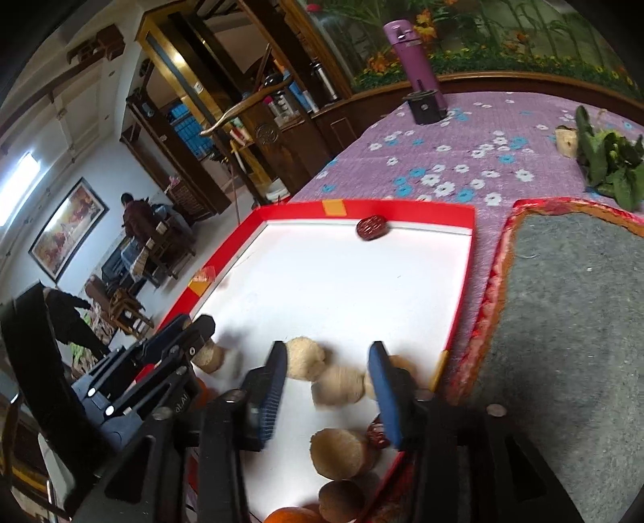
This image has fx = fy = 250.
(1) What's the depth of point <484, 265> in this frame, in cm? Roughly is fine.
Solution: Its depth is about 15 centimetres.
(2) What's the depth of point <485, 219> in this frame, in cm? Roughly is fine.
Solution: Its depth is about 18 centimetres.
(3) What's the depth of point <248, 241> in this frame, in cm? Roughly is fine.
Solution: Its depth is about 31 centimetres.
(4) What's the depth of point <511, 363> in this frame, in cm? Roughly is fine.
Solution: Its depth is about 10 centimetres.
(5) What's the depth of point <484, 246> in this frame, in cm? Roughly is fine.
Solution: Its depth is about 16 centimetres.
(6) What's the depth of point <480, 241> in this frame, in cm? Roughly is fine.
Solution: Its depth is about 17 centimetres.
